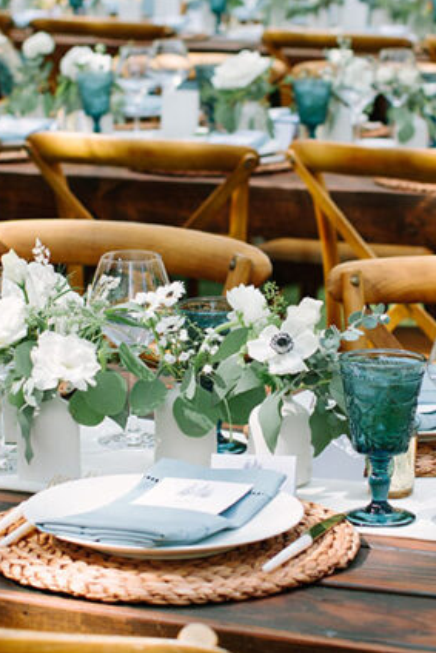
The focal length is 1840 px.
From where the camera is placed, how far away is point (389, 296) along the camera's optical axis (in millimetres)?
2864

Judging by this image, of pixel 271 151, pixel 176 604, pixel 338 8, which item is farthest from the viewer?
pixel 338 8

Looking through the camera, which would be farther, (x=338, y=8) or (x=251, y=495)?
(x=338, y=8)

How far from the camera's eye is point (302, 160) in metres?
3.87

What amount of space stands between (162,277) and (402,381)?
1.73 ft

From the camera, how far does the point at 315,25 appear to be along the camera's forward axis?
7.52 meters

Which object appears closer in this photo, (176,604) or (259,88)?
(176,604)

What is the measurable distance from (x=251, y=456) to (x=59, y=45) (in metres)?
5.18

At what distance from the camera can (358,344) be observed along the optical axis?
2877mm

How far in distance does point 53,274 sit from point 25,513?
1.06 ft

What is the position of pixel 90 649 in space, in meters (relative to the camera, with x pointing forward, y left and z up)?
(1.42, 0.10, -0.25)

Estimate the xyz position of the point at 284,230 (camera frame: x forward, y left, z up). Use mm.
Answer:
(4241, -153, 222)

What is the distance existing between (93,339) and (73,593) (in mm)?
461

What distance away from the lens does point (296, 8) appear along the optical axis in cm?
734

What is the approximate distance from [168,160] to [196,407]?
6.68ft

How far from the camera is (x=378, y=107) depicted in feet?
16.3

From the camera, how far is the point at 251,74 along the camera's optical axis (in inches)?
177

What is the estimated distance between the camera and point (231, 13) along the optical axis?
7782mm

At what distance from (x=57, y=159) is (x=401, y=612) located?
2.57 metres

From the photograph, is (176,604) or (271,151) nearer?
(176,604)

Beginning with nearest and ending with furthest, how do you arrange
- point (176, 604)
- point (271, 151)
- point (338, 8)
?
point (176, 604) < point (271, 151) < point (338, 8)

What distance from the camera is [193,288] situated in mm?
5828

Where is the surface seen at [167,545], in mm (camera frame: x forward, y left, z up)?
(1844, 51, -220)
